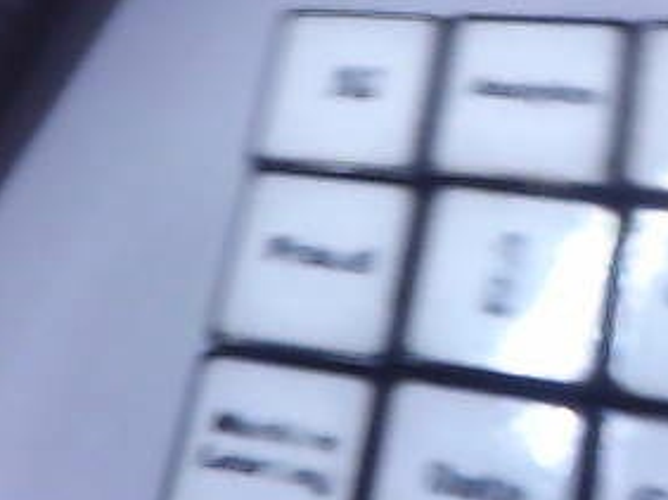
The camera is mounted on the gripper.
The distance between the lens and the spot at pixel (69, 167) is 187 millimeters.
The image puts the spot at pixel (472, 155) at a depth of 102 millimeters.
Measured from the camera, the farther of the spot at pixel (311, 27) and the spot at pixel (242, 67) is the spot at pixel (242, 67).
The camera depth at the spot at pixel (254, 295) is 104 millimeters.
Taking depth into account, the spot at pixel (254, 295) and the spot at pixel (69, 167) are 93 millimeters apart.
The depth of the spot at pixel (659, 107) is 98 millimeters.
